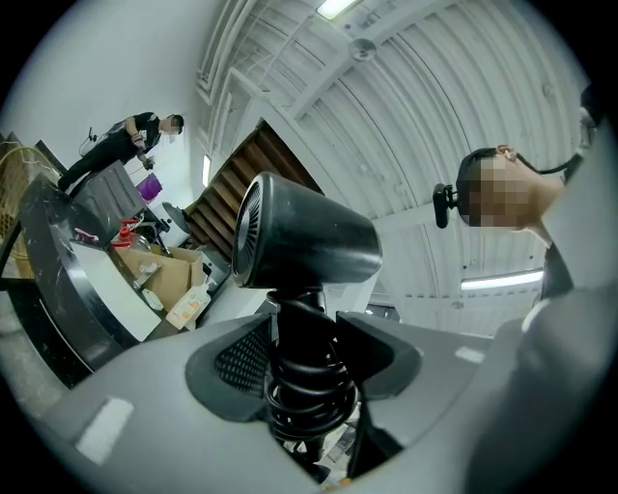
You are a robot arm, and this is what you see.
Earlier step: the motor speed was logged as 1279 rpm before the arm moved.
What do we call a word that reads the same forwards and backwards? A word that reads the same in both directions is called a palindrome.
How far is pixel (211,176) from me, looking through this camera in feet? It's about 9.4ft away.
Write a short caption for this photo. A fisheye view of a workspace with two people under a white ribbed ceiling.
What's the z-distance of the matte black plastic hair dryer located at (301,236) from the camera in feet? That's 0.3ft.
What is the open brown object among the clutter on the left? A cardboard box
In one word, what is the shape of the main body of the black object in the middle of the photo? Cylindrical
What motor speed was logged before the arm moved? 1279 rpm
I want to know how far the matte black plastic hair dryer located at (301,236) is from pixel (413,273). (Unit: feet) Best guess: 8.8ft.
How far back from the lens is pixel (208,241) in feet? I'd say 8.0ft.
